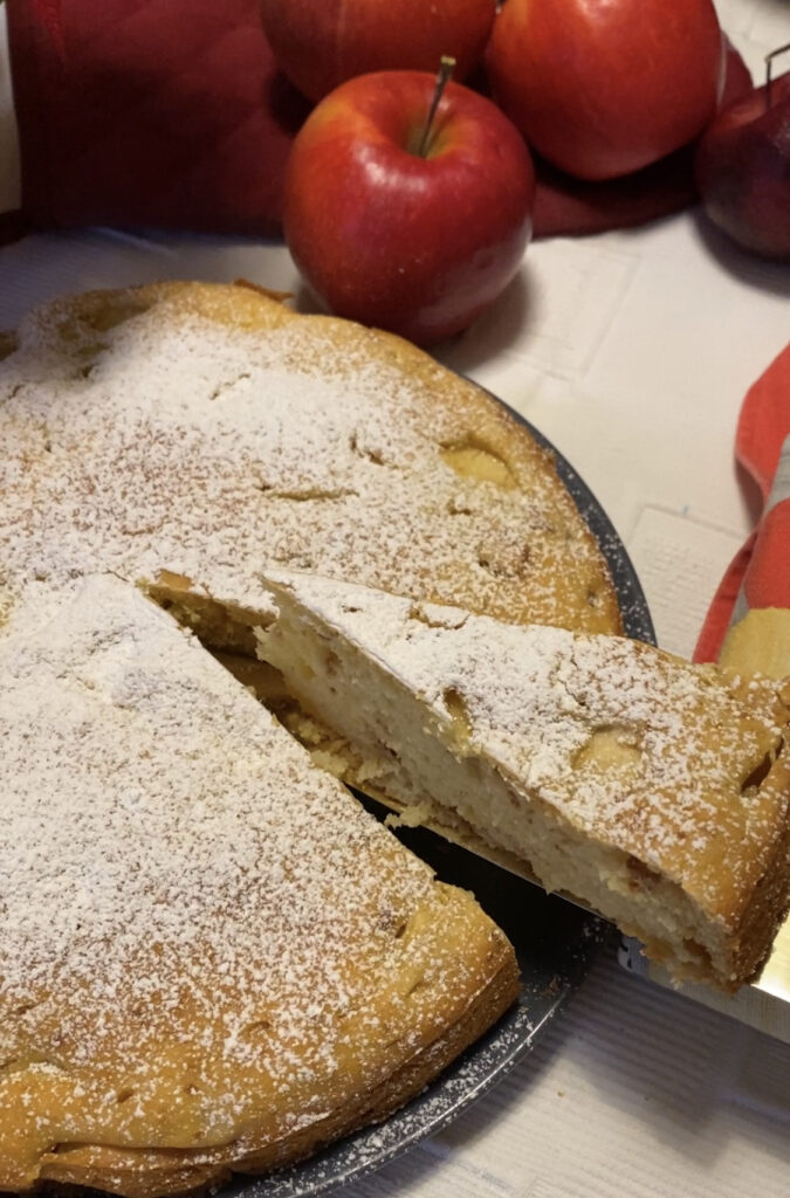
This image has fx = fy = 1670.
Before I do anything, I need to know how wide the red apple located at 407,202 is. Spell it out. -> seven centimetres
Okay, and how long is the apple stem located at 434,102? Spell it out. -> three centimetres
